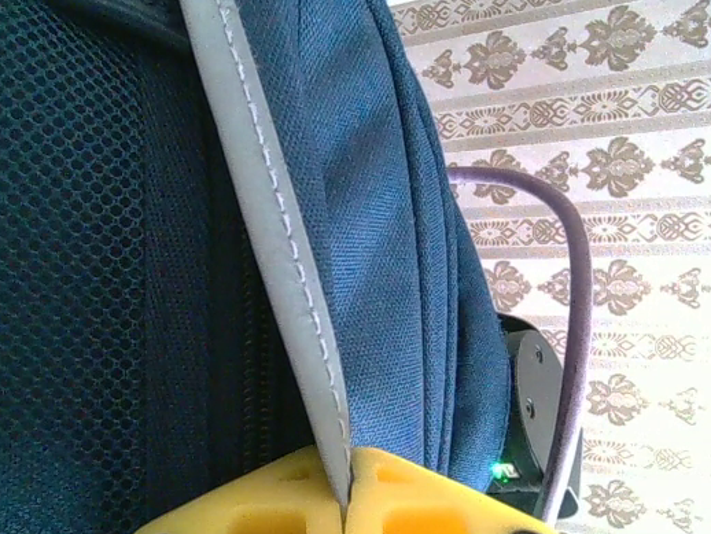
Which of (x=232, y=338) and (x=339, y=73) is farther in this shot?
(x=339, y=73)

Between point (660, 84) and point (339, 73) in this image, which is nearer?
point (339, 73)

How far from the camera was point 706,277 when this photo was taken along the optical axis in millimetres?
610

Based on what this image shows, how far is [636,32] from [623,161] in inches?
5.47

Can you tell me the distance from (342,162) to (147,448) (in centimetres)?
6.8

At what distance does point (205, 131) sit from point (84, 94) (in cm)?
2.1

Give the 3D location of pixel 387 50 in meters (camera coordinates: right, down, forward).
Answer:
(0.008, -0.055, 0.137)

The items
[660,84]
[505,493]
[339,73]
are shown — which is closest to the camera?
[339,73]

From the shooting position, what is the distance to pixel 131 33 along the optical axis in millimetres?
94

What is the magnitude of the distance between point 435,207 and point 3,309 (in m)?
0.100

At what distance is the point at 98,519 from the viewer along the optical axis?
8.2cm

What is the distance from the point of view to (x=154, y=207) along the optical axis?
9.3 centimetres

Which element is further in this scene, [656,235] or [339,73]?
[656,235]

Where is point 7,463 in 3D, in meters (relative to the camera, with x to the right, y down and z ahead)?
(-0.052, 0.029, 0.076)

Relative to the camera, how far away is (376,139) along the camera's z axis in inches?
5.01

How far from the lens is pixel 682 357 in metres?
0.633

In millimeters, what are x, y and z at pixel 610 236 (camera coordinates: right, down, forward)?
(301, -35, 643)

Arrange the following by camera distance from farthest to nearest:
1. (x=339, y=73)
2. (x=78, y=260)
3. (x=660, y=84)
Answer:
(x=660, y=84) > (x=339, y=73) > (x=78, y=260)

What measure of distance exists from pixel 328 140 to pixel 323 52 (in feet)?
0.066

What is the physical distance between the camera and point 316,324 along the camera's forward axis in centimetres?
7.9

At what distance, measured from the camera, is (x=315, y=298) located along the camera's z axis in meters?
0.080

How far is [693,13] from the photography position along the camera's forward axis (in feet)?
1.895
